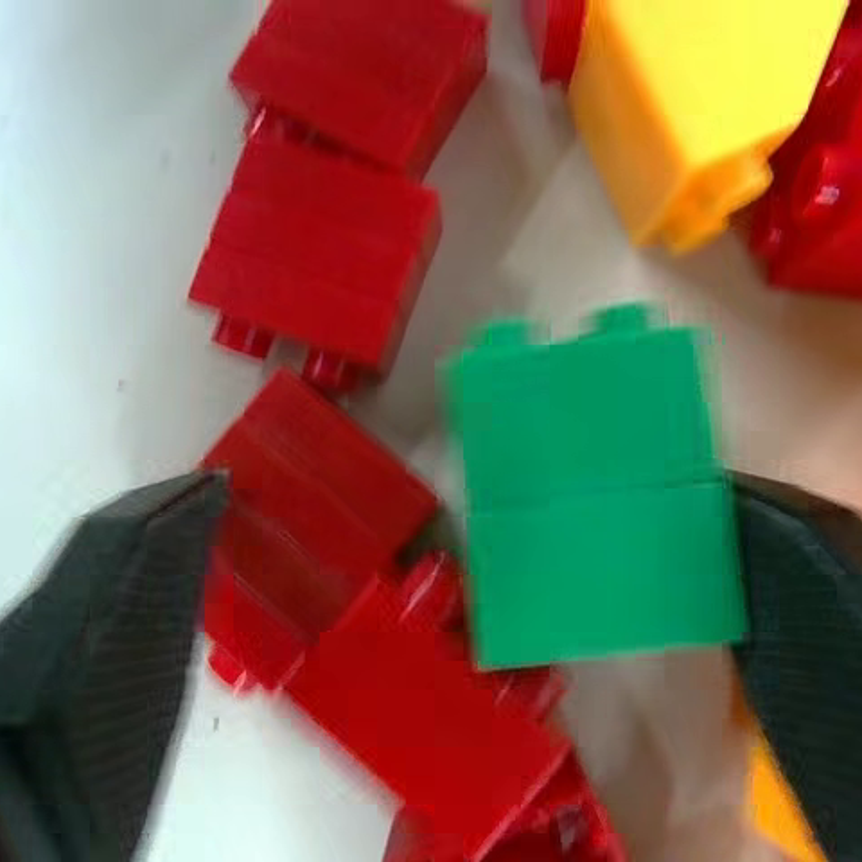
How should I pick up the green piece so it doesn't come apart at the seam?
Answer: Gently, supporting both halves
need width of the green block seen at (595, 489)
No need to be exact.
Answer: around 3 centimetres
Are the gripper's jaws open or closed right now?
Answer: Open
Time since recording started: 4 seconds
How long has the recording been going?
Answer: 4 seconds
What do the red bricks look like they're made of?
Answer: Shiny plastic
